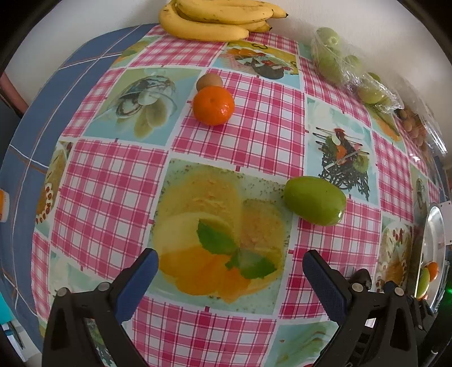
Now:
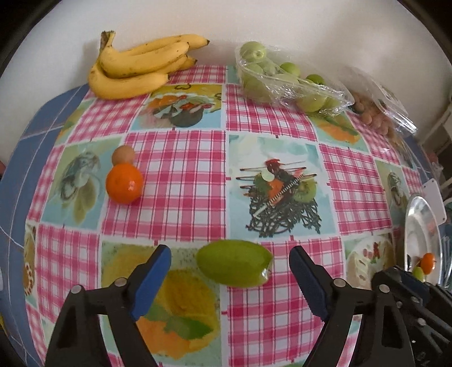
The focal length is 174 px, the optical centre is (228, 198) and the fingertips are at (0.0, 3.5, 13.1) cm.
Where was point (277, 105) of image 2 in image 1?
[342, 88]
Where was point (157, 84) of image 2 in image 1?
[237, 36]
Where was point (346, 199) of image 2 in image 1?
[387, 182]
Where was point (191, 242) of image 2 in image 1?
[273, 175]
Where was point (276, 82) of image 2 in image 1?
[350, 68]
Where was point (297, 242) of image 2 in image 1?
[353, 202]
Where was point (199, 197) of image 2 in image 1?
[282, 138]
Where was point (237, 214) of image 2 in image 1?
[312, 162]
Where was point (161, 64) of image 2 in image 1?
[245, 20]
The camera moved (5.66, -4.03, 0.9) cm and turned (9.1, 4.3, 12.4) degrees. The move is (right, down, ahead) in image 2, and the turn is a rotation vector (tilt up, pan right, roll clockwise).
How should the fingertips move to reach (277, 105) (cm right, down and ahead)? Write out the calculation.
Same point in image 1: (342, 88)
Lens distortion: too large to triangulate
Estimated depth ~ 21.5 cm
Right of the camera ~ 6.9 cm
Down from the camera ~ -13.2 cm
Offset = (right, down, depth) - fingertips = (6.9, -13.2, 21.5) - (0.0, 3.5, 13.1) = (6.9, -16.7, 8.4) cm
Would the fingertips close on that exact spot? no
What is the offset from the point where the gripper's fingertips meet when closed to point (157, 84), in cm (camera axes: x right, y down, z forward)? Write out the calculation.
Same point in image 1: (237, 36)
Lens distortion: too large to triangulate
Estimated depth ~ 20.3 cm
Right of the camera ~ -10.7 cm
Down from the camera ~ -17.0 cm
Offset = (right, down, depth) - fingertips = (-10.7, -17.0, 20.3) - (0.0, 3.5, 13.1) = (-10.7, -20.5, 7.2) cm
Would the fingertips close on that exact spot? no
